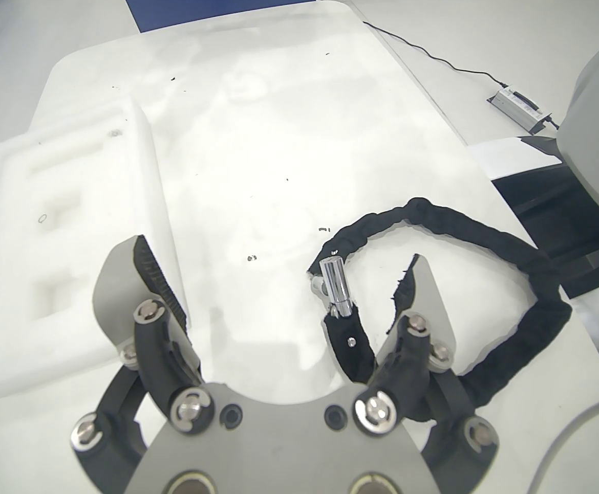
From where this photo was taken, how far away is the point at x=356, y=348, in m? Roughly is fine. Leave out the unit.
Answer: 0.19
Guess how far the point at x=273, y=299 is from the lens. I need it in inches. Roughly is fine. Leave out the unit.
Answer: 9
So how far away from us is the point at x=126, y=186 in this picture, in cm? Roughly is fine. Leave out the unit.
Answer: 24
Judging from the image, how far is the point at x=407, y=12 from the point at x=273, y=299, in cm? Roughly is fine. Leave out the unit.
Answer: 240
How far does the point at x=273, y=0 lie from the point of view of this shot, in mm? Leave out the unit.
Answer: 492
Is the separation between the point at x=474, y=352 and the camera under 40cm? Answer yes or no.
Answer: Yes.
